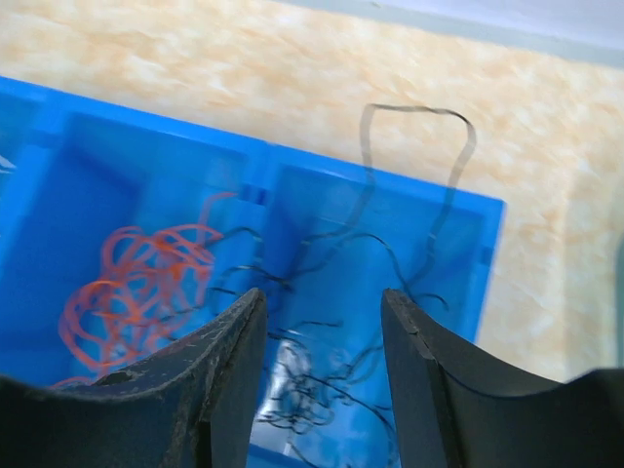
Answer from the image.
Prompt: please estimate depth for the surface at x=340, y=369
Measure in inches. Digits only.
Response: 13.5

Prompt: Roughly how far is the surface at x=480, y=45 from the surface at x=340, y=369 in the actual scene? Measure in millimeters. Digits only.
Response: 330

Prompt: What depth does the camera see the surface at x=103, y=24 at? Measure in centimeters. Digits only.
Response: 44.5

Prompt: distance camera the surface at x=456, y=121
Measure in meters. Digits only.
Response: 0.383

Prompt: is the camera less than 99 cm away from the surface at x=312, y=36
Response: yes

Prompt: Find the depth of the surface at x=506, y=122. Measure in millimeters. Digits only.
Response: 379

